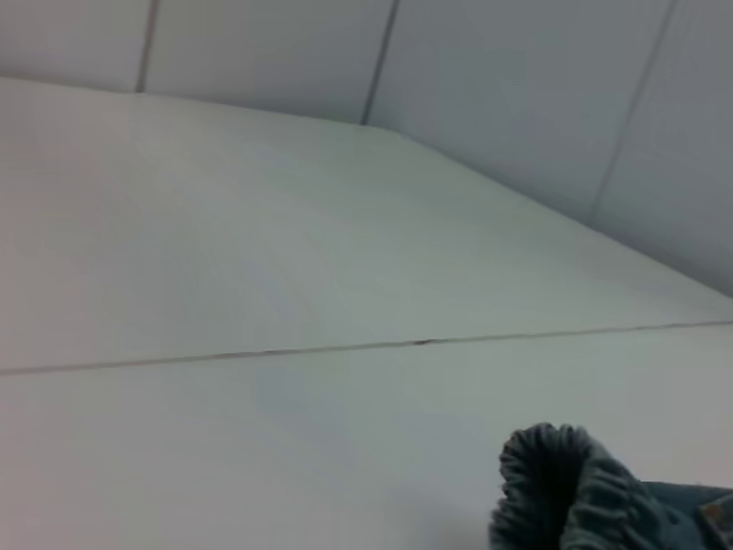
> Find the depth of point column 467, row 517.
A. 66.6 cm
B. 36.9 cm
B.
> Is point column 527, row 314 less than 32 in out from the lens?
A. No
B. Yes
B.
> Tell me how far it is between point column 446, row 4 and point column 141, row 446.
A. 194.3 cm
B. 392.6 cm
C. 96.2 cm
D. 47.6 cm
C.
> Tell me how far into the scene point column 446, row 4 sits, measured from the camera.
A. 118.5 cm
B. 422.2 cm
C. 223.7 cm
A.
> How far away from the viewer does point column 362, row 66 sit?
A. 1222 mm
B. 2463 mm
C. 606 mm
A.
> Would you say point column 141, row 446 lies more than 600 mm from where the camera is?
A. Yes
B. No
B.
